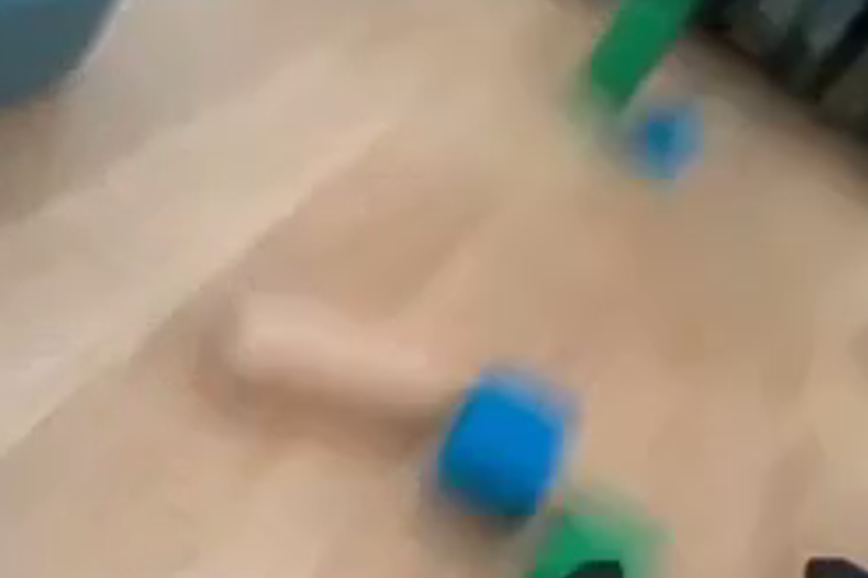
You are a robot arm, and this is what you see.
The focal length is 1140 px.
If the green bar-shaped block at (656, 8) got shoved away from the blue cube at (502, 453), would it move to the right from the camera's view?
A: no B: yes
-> B
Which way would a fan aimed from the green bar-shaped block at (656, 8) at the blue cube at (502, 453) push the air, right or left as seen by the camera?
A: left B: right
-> A
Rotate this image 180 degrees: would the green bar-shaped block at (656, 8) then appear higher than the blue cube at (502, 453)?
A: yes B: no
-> B
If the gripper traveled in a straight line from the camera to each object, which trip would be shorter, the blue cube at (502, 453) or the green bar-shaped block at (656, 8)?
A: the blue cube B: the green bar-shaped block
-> A
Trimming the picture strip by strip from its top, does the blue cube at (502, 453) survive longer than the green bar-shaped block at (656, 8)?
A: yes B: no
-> A
